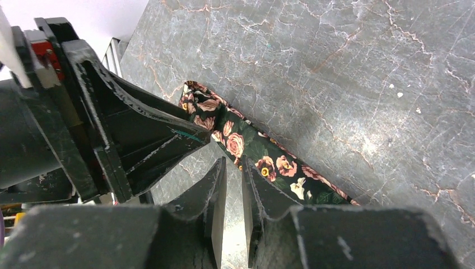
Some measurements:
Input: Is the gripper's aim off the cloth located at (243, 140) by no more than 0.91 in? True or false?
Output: False
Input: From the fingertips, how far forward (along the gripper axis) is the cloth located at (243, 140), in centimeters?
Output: ~4.6 cm
